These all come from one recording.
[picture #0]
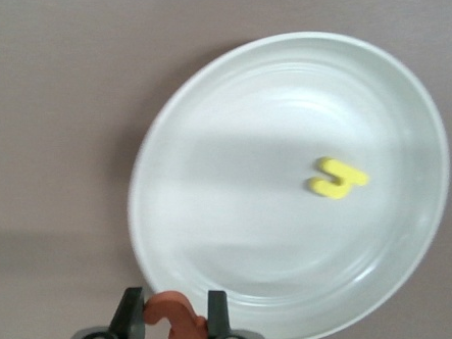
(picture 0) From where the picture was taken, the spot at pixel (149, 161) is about 22 cm away.
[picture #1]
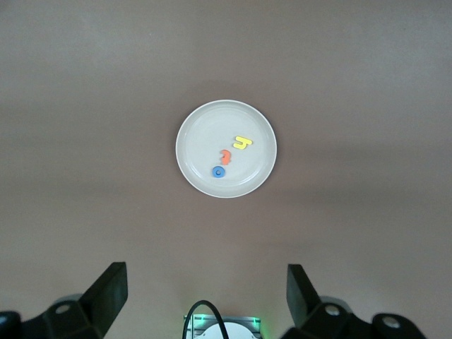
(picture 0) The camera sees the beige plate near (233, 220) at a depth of 25 cm.
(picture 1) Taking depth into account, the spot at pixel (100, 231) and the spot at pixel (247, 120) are 42 cm apart.
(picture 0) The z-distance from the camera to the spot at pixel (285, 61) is 23 cm.
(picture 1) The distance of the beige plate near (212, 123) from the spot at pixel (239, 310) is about 47 cm.
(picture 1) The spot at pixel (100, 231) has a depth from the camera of 63 cm.
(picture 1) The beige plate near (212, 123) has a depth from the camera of 54 cm.
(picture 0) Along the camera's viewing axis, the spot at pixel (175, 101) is 21 cm out.
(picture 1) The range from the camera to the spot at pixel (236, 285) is 66 cm.
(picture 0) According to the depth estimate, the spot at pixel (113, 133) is 23 cm from the camera.
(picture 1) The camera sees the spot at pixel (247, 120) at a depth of 54 cm.
